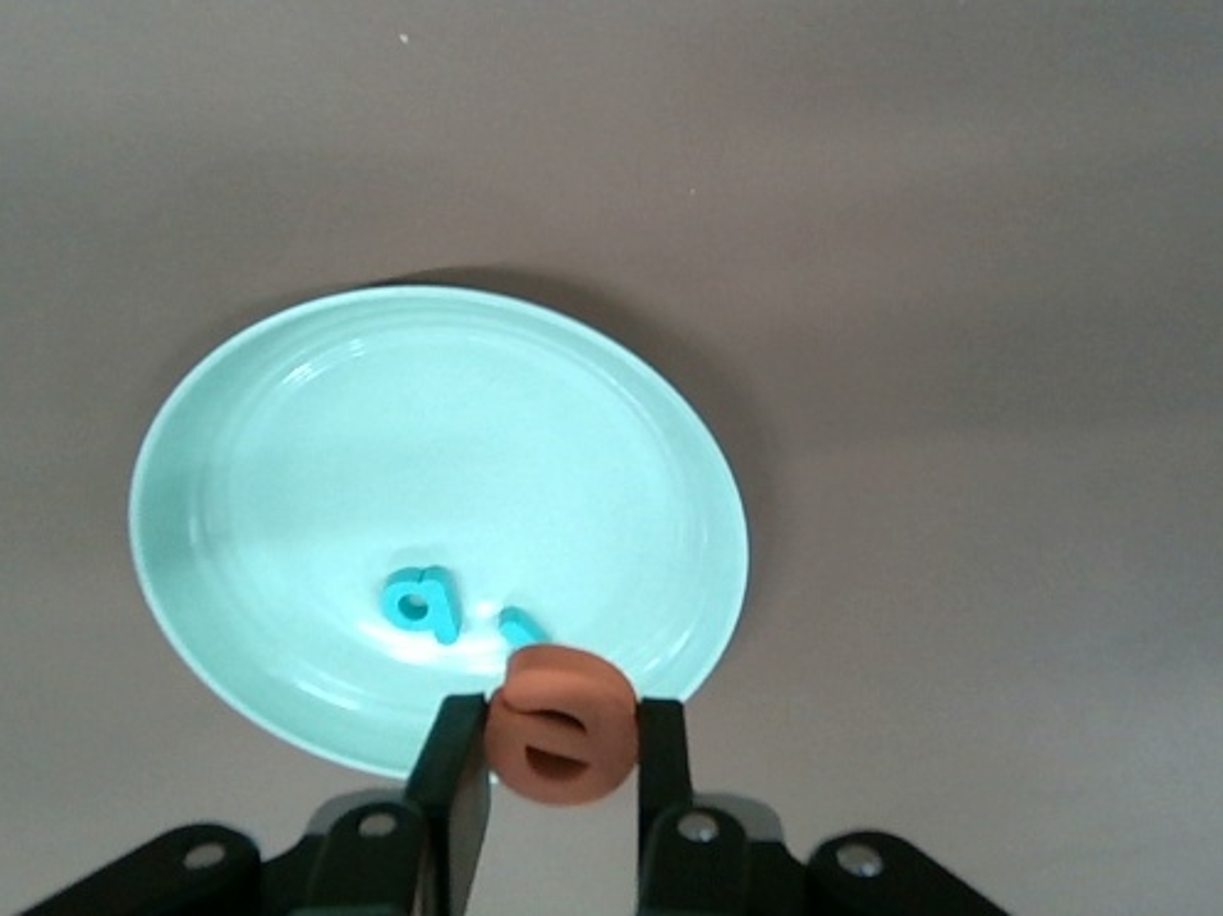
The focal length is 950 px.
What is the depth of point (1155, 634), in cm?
35.6
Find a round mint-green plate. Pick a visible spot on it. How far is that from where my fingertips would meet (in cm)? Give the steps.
Where the fingertips would meet: at (567, 755), depth ≈ 16.4 cm
Round mint-green plate: at (381, 430), depth ≈ 30.7 cm
Ahead = object depth - fingertip depth = 30.7 - 16.4 = 14.3 cm
Right of the fingertips ≈ -6.9 cm
Down from the fingertips ≈ -5.3 cm
Distance = sqrt(ahead^2 + right^2 + down^2) = sqrt(14.3^2 + (-6.9)^2 + (-5.3)^2) = 16.7 cm
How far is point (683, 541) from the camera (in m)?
0.322
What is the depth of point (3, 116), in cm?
26.3
